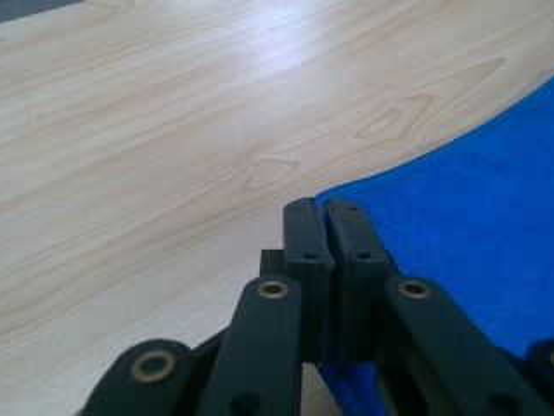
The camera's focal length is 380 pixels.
nearer the camera, the spot at pixel (59,229) or the spot at pixel (464,139) - the spot at pixel (59,229)
the spot at pixel (464,139) ↔ the spot at pixel (284,281) distance - 168 mm
extra camera distance the spot at pixel (106,349) compared to the spot at pixel (284,281) - 67 mm
the spot at pixel (324,281) distance from the spot at pixel (418,47) - 225 mm
the spot at pixel (286,127) depth estimate - 207 mm
greater camera distance (the spot at pixel (418,47), the spot at pixel (324,281)) - the spot at pixel (418,47)
